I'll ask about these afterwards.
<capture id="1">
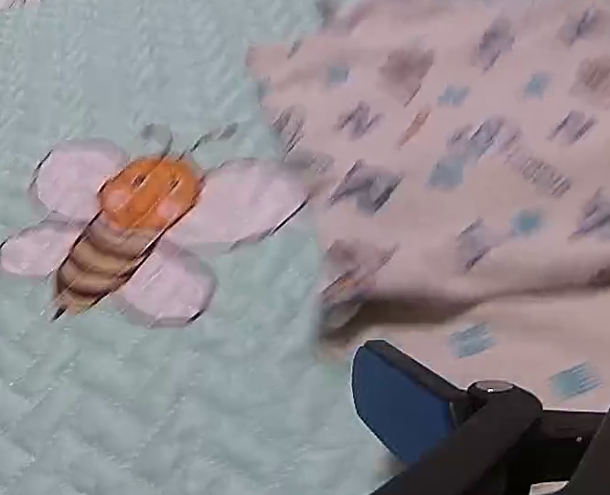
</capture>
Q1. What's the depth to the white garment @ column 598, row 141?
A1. Roughly 9.9 inches

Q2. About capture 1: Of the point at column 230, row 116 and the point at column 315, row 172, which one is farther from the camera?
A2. The point at column 230, row 116

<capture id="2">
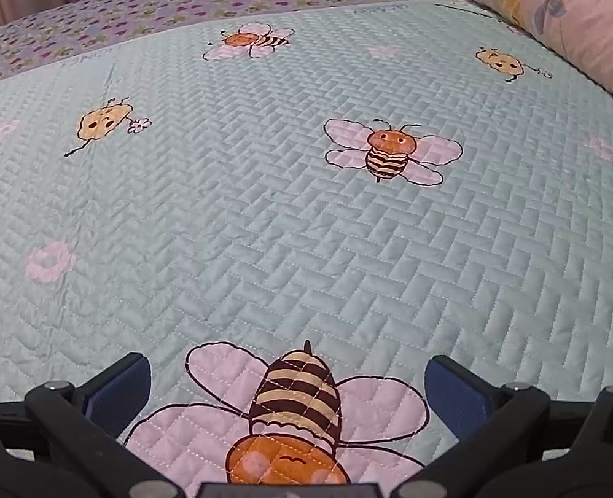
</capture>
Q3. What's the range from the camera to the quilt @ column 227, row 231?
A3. Roughly 14.5 inches

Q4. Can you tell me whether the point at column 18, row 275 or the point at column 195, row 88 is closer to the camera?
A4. The point at column 18, row 275

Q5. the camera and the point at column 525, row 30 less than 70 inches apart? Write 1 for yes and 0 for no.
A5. 1

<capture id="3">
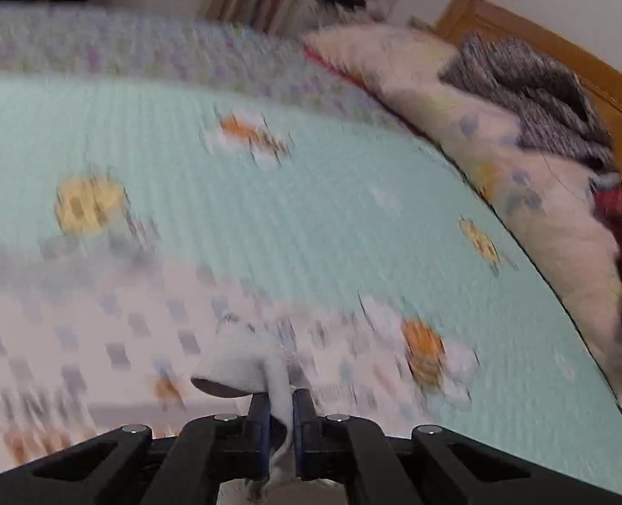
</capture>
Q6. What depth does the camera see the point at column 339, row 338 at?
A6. Roughly 14.3 inches

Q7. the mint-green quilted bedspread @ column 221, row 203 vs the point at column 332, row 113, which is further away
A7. The point at column 332, row 113

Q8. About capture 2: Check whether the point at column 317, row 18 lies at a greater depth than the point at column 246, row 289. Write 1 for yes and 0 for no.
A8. 1

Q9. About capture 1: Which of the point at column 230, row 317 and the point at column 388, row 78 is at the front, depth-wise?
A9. The point at column 230, row 317

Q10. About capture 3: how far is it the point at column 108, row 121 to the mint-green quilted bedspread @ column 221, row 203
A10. Roughly 8.7 inches

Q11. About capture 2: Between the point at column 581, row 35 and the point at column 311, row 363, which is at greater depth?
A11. The point at column 581, row 35

